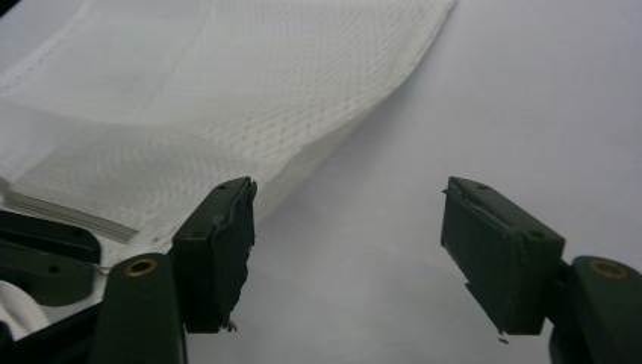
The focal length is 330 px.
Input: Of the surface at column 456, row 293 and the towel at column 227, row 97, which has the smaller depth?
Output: The surface at column 456, row 293
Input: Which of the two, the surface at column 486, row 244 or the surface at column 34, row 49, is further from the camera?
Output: The surface at column 34, row 49
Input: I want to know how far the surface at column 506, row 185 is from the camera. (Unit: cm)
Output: About 15.4 cm
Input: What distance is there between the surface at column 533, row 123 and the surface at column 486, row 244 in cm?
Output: About 12.1 cm
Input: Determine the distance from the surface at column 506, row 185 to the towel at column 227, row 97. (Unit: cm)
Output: About 18.3 cm
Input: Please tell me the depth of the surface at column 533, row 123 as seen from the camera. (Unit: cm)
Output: About 16.5 cm
